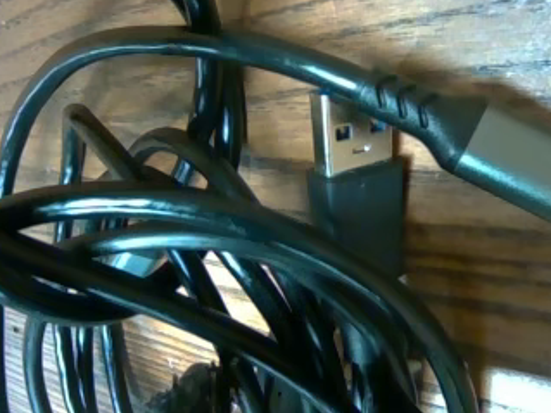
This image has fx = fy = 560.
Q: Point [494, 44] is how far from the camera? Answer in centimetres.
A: 7.7cm
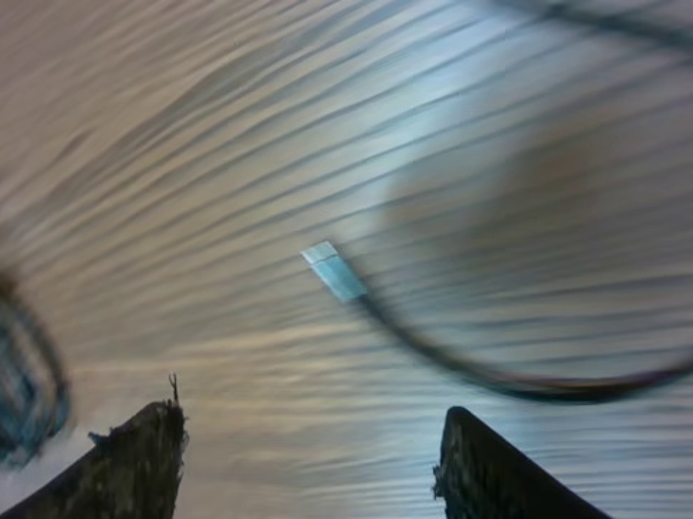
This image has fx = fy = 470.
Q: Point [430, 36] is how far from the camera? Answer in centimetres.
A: 16.4cm
